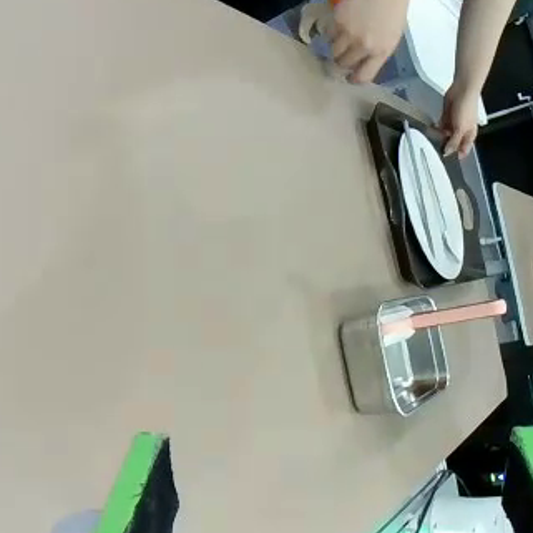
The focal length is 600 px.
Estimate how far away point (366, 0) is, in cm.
66.4
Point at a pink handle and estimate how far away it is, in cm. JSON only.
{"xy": [417, 319], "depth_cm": 68.5}
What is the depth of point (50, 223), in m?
0.366
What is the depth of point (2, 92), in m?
0.347
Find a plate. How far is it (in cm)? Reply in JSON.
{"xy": [430, 203], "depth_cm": 96.9}
